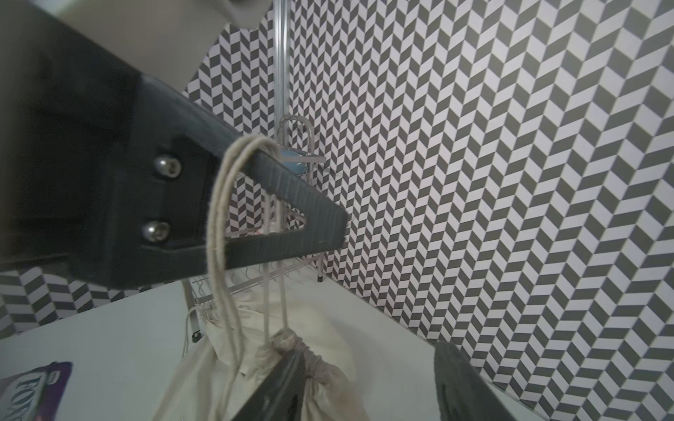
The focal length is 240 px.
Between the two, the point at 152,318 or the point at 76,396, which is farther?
the point at 152,318

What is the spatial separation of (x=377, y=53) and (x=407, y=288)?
0.501m

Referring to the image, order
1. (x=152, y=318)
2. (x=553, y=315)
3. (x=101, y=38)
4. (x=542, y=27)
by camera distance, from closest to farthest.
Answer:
(x=101, y=38) < (x=542, y=27) < (x=553, y=315) < (x=152, y=318)

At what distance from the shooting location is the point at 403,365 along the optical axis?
488mm

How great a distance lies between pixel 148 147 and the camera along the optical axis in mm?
79

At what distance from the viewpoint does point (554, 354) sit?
0.406m

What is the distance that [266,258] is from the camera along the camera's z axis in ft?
0.308

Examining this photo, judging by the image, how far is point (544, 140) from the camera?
1.191 feet

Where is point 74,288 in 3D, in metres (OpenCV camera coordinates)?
(-0.588, 0.145, 0.511)

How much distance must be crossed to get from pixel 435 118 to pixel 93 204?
19.31 inches

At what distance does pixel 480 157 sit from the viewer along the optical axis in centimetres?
42.1

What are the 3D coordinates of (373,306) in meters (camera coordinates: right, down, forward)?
(0.079, 0.233, 0.652)

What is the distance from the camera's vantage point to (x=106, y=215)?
7.6 cm

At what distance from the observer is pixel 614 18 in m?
0.297

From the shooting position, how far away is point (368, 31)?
510mm

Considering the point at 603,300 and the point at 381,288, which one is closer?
the point at 603,300

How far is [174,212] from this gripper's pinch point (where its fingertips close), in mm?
84

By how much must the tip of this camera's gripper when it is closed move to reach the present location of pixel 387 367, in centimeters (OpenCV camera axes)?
(8.5, 23.6, 38.3)

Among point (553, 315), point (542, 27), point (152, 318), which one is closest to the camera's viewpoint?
point (542, 27)

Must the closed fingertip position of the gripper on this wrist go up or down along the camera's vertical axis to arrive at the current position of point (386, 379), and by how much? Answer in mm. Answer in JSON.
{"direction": "down", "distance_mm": 242}

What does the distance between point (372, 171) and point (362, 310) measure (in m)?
0.340

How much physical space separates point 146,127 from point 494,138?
1.530 ft

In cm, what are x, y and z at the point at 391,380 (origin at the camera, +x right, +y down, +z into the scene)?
(8.8, 29.4, 45.3)

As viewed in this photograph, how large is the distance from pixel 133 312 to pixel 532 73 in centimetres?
87.8

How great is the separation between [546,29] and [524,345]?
0.482 meters

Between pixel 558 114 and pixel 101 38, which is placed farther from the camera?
pixel 558 114

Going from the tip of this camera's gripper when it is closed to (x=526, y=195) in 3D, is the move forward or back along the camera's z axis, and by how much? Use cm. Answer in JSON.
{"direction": "forward", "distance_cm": 29.6}
